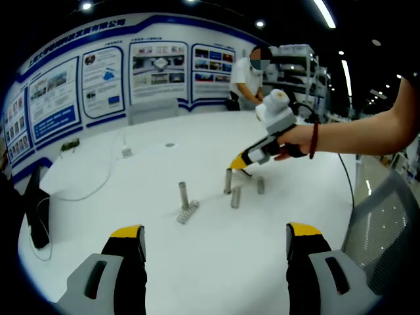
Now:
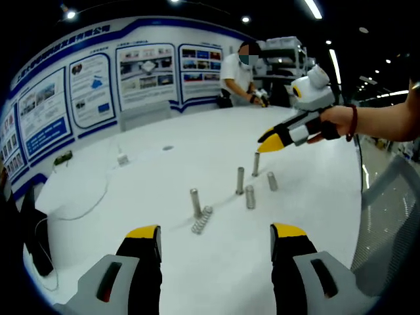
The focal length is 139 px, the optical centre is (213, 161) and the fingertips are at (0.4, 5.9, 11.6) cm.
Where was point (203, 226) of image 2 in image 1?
[188, 217]
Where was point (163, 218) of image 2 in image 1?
[154, 207]
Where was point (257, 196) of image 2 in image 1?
[243, 197]
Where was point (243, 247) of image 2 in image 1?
[221, 241]
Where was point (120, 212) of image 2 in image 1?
[118, 200]
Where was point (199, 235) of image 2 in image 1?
[183, 225]
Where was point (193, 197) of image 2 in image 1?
[182, 190]
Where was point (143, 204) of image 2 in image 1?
[139, 194]
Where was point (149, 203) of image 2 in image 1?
[145, 194]
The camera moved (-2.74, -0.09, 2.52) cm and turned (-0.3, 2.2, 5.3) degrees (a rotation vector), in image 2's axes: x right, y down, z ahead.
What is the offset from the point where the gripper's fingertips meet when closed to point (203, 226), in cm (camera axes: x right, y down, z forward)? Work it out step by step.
Same point in image 1: (188, 217)
Lens distortion: small
Without the rotation = (188, 217) rotated by (0.3, -2.2, -5.3) degrees = (188, 219)
Parallax in x = 188 - 203 = -15 px
Pixels from centre = 188 - 213 = -25 px
Depth = (focal length * move right - pixels from centre * move ahead) / parallax = (139 * (-2.74) - (-25) * 2.52) / (-15) = (-380.86 - (-63)) / (-15) = -317.86 / (-15) = 21.2 cm
Right of the camera ≈ -1.6 cm
Down from the camera ≈ 10.7 cm
From the fingertips = (right, down, depth) - fingertips = (-1.6, 10.7, 21.2) - (0.4, 5.9, 11.6) = (-2.0, 4.8, 9.6) cm
Would closing now pinch that exact spot? no
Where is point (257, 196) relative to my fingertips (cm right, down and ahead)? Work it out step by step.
Same point in image 1: (243, 197)
Lens distortion: too large to triangulate
Estimated depth ≈ 25.8 cm
Right of the camera ≈ 8.7 cm
Down from the camera ≈ 7.0 cm
From the fingertips = (right, down, depth) - fingertips = (8.7, 7.0, 25.8) - (0.4, 5.9, 11.6) = (8.3, 1.1, 14.2) cm
Would closing now pinch that exact spot? no
